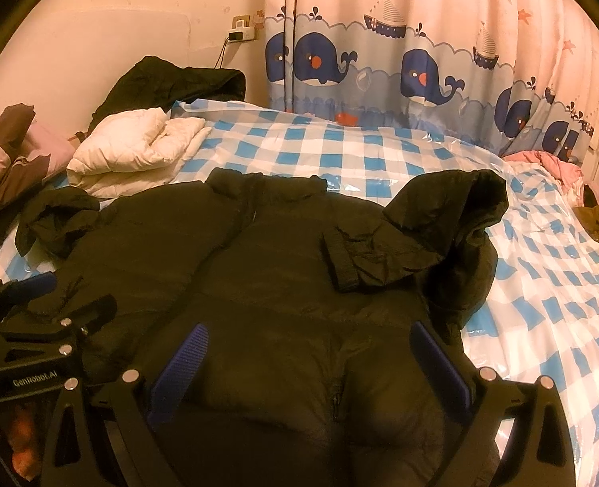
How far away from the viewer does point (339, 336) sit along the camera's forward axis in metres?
0.19

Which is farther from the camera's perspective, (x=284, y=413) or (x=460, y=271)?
(x=460, y=271)

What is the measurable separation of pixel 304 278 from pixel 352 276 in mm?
52

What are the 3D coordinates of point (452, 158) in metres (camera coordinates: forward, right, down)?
(0.589, 0.442, -0.253)

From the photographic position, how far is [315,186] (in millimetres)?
459

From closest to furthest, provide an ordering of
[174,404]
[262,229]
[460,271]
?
[174,404] → [460,271] → [262,229]

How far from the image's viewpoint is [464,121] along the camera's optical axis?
2.396 ft

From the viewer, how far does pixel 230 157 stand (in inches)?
22.62

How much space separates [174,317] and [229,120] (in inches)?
26.10

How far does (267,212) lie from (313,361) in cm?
27.4

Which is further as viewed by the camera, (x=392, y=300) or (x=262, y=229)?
(x=262, y=229)

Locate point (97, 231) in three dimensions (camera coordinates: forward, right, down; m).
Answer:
(0.282, -0.308, -0.023)

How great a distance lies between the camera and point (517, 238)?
38.8 cm

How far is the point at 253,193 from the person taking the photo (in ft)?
1.42

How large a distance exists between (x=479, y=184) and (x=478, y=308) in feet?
0.43

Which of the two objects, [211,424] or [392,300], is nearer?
[211,424]

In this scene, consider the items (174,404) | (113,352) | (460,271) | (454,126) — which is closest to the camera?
(174,404)

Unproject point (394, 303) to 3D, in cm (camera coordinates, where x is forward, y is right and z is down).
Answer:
(23.0, 9.5, 5.9)

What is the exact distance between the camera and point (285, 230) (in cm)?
35.7

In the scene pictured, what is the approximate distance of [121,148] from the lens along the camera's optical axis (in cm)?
39.7

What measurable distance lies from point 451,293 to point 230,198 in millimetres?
371

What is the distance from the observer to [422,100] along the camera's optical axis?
69.4 centimetres

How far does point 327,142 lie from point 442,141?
38.4 cm
